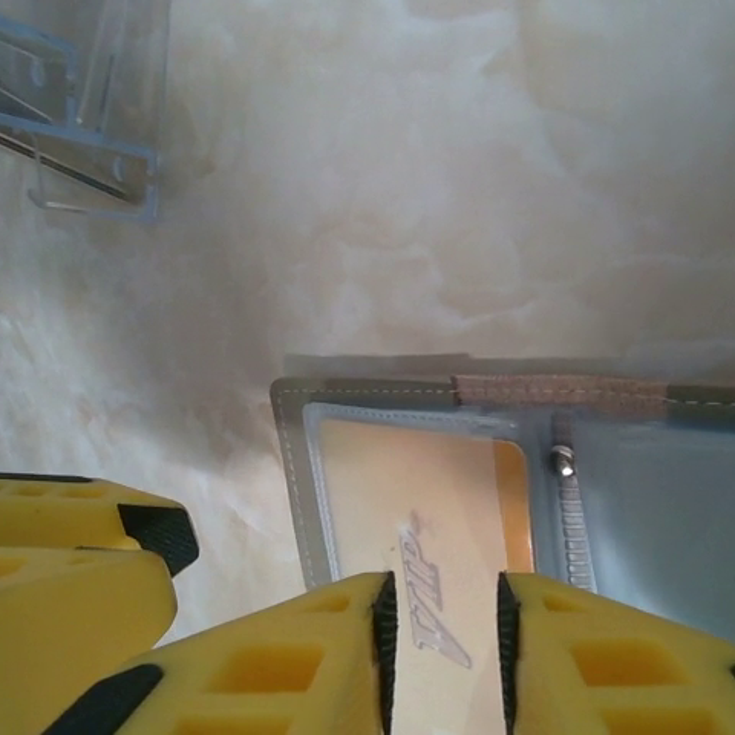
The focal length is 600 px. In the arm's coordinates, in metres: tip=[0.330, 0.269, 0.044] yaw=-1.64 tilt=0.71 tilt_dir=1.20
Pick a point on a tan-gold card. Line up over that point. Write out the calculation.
Tan-gold card: at (429, 506)
Spot straight below the gripper: (522, 544)
Error right in the image ≈ -0.023 m
Error up in the image ≈ 0.000 m
Image right, in the arm's axes = (cos(yaw), sin(yaw)) = (cos(-1.64), sin(-1.64)) = (-0.069, -0.998)
Image up, in the arm's axes = (-sin(yaw), cos(yaw)) = (0.998, -0.069)
Move = error right · image right + error up · image up = -0.023 · (-0.069, -0.998) + 0.000 · (0.998, -0.069) = (0.002, 0.023) m
New position = tip + move = (0.330, 0.269) + (0.002, 0.023) = (0.332, 0.292) m
Length of the move = √(0.002² + 0.023²) = 0.023 m
Lined up before the move (within 0.02 m)? 0.023 ≥ 0.02, so no
